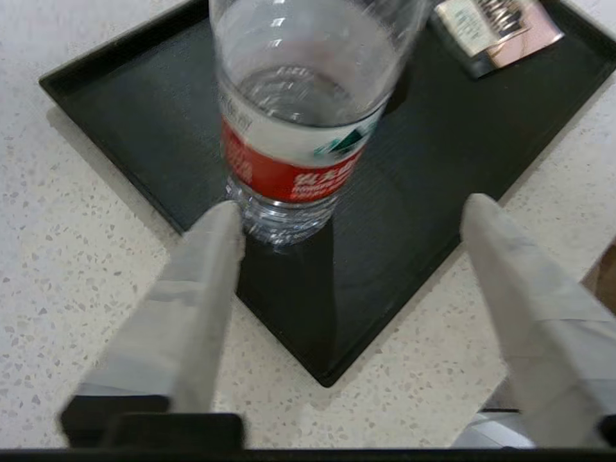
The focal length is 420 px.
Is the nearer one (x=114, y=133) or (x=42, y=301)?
(x=42, y=301)

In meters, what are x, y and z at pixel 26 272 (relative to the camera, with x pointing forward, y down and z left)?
(0.223, 0.023, 0.154)

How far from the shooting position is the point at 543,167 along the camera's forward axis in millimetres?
289

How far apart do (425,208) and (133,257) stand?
17.8 cm

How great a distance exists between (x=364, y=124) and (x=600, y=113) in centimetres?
27.6

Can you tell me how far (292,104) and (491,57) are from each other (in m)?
0.249

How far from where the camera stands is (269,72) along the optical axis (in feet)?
0.406

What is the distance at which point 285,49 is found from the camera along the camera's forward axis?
0.386ft

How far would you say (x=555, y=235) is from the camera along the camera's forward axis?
271mm

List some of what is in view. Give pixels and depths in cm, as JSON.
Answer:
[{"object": "bottle", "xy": [300, 128], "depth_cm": 13.5}]

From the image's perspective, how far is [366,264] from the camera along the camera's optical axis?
0.244 meters

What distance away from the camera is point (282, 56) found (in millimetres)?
119

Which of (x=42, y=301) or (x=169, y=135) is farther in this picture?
(x=169, y=135)

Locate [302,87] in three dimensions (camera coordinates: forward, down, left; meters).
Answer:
(0.125, -0.043, 0.002)

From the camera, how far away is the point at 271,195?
0.182m

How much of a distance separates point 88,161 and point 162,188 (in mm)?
52

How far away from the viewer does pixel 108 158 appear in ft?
0.836

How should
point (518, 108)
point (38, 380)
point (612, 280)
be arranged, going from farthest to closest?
point (612, 280), point (518, 108), point (38, 380)
